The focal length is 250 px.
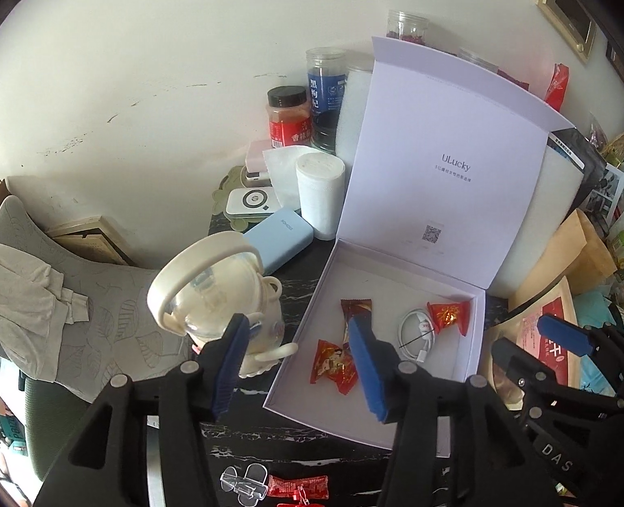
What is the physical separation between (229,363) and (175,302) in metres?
0.107

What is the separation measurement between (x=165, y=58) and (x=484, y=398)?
49.3 cm

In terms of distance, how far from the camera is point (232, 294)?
0.173 metres

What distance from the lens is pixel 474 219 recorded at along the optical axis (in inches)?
9.40

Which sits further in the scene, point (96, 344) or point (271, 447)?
point (96, 344)

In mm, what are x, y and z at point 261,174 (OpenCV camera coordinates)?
(-86, -136, 410)

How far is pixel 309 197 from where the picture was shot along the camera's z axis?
0.306 meters

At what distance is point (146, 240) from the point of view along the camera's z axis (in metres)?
0.645

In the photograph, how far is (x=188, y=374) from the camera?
0.224ft

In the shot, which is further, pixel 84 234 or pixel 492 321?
pixel 84 234

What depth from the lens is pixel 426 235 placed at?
268mm

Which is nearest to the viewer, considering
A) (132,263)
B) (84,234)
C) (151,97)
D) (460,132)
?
(460,132)

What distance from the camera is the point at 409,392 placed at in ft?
0.215

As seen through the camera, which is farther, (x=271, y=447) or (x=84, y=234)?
(x=84, y=234)

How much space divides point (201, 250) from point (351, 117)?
21.0cm

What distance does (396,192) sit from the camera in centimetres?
25.9

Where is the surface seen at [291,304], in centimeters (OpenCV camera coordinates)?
(-2.7, 6.7, 32.6)

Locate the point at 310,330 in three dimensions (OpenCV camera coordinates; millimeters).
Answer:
(-1, 96, 303)

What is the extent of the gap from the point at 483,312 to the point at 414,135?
0.228 metres

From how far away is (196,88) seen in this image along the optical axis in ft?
1.015

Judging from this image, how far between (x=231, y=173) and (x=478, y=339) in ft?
1.622

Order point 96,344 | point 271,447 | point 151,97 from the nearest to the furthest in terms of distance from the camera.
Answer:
point 271,447
point 151,97
point 96,344

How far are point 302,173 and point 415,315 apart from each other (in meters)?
0.235
